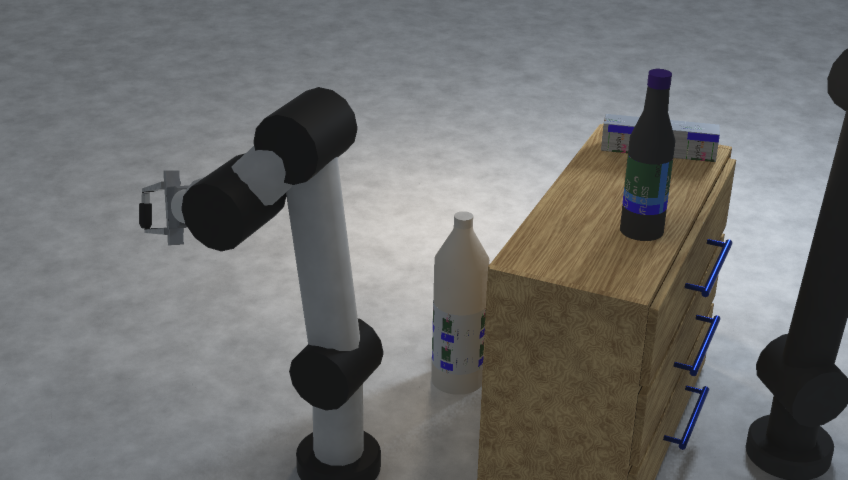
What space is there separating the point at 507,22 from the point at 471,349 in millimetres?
1837

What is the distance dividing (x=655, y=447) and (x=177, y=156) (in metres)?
1.449

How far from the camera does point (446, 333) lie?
2023 millimetres

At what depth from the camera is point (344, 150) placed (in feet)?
5.500

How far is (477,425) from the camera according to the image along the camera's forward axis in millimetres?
2004

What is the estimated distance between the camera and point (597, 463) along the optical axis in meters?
1.702

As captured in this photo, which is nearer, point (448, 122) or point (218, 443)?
point (218, 443)

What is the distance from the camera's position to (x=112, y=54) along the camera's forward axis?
11.126ft

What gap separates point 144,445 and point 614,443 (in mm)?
738

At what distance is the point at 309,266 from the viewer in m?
1.704

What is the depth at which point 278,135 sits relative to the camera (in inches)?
63.33

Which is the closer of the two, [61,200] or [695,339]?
[695,339]

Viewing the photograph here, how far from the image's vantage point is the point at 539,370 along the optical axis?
5.485 feet

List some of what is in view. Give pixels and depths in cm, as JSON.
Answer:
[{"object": "plug", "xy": [145, 211], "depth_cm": 183.8}]

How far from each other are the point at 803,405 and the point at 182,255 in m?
1.218

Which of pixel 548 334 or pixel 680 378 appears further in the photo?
pixel 680 378

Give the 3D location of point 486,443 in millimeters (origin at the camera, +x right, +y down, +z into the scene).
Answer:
(88, 286, 1766)

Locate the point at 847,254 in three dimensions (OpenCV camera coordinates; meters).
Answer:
(0.586, 0.020, 1.740)
